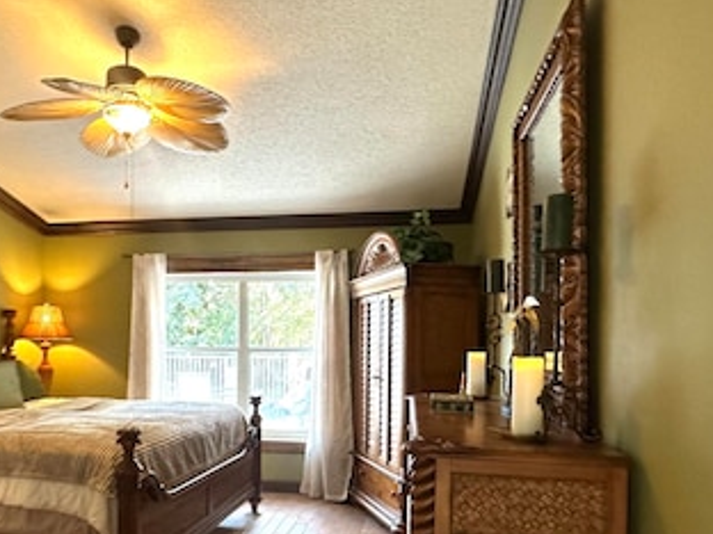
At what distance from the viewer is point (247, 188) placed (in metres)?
5.22

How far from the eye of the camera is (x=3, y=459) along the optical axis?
9.40 ft

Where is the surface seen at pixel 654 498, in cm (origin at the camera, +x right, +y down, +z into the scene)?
(61, 49, 133)

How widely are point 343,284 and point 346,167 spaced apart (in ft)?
3.57

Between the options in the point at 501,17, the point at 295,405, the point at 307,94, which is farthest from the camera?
the point at 295,405

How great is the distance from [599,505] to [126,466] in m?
2.15

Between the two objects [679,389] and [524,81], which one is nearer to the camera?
[679,389]

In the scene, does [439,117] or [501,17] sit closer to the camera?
[501,17]

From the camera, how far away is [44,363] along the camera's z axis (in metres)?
5.59

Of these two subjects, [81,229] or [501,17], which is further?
[81,229]

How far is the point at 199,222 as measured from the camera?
19.1 feet

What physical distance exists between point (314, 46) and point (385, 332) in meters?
2.10

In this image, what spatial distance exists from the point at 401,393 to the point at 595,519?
9.90 ft

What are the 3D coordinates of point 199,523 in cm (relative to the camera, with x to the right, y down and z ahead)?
(-93, 152, 351)

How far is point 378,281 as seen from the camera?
4920 millimetres

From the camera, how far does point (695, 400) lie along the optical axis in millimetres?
1169

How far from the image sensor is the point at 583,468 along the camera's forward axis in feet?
4.65

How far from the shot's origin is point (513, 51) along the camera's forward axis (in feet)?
11.0

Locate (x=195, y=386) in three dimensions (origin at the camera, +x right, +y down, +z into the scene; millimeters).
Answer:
(-1561, 1167, 5876)

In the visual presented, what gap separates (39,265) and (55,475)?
3.66 m

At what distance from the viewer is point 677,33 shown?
1.33 m

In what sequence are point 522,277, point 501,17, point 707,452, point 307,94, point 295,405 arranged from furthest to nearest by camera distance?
point 295,405 → point 307,94 → point 501,17 → point 522,277 → point 707,452

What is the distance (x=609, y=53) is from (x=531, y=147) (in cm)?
68
